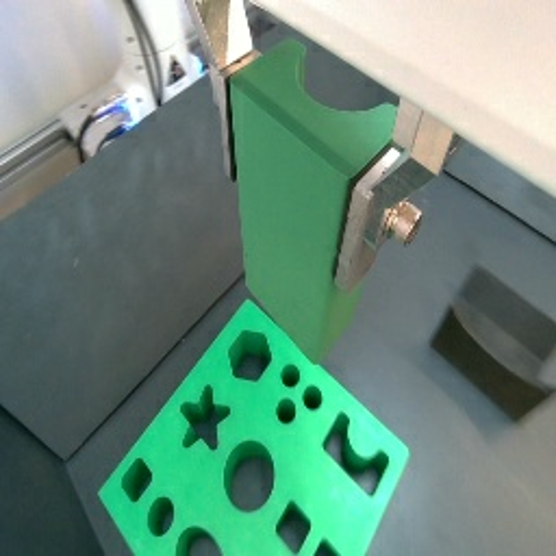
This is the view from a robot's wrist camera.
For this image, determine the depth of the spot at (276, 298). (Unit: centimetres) Around 19.1 centimetres.
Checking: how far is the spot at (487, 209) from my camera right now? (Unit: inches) Somewhere near 21.7 inches.
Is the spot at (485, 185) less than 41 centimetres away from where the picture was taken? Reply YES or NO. NO
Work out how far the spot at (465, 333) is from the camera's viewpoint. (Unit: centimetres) Depth: 39.5 centimetres.
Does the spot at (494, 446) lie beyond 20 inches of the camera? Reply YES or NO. NO
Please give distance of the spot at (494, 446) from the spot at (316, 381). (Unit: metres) The distance is about 0.216 metres.
